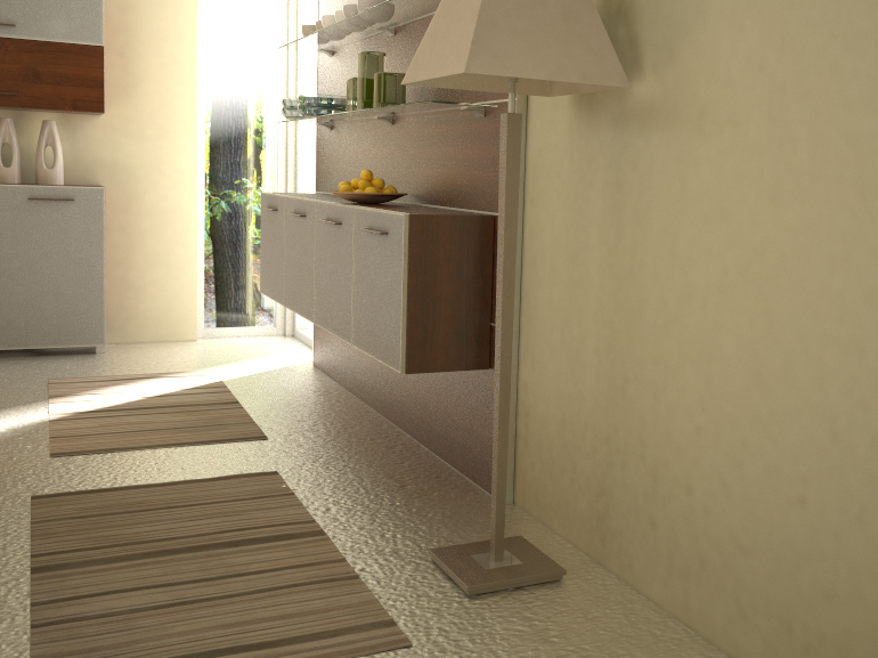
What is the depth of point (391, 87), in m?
4.236
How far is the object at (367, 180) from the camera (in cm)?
442.7
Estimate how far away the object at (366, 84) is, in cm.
444.4
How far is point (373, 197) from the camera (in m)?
4.394
